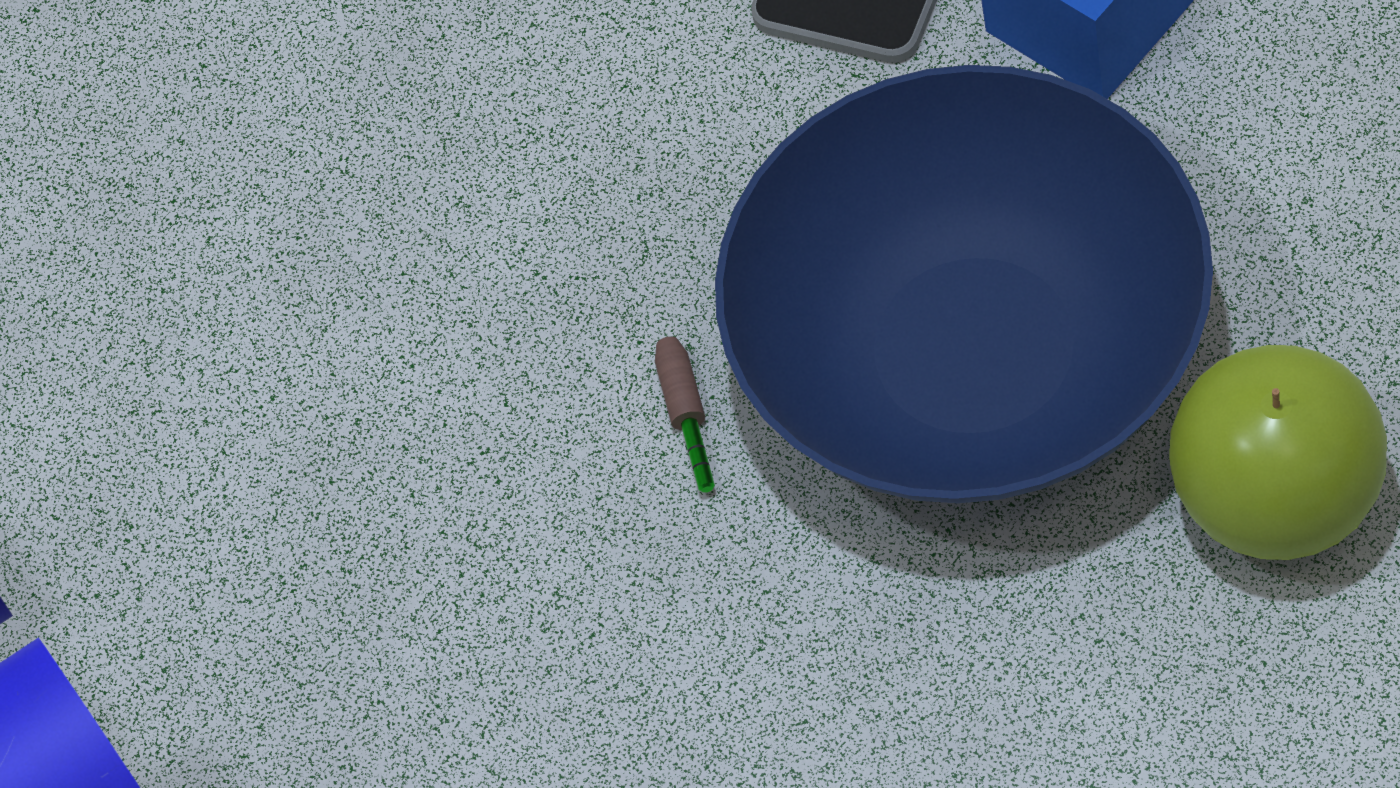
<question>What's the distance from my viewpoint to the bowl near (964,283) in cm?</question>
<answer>roughly 156 cm</answer>
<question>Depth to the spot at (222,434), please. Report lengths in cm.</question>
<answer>roughly 158 cm</answer>
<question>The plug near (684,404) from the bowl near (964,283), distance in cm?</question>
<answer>roughly 12 cm</answer>
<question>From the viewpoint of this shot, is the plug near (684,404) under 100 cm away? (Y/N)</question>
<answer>N</answer>
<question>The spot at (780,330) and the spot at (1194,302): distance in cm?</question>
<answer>roughly 15 cm</answer>
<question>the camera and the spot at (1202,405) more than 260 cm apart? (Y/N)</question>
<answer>N</answer>
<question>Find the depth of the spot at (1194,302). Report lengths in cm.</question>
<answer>roughly 150 cm</answer>
